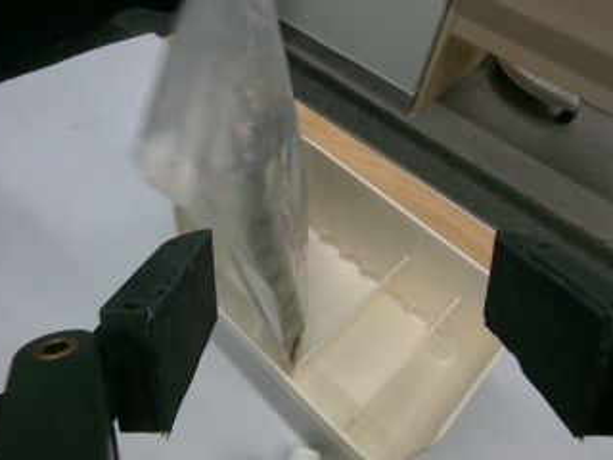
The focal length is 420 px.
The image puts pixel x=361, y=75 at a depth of 1.58m.
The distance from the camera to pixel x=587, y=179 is 1.41m.
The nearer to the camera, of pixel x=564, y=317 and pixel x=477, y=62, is pixel x=564, y=317.
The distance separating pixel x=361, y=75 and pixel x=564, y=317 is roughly 1.63m.
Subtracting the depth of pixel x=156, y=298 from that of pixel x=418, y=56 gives 1.32m.
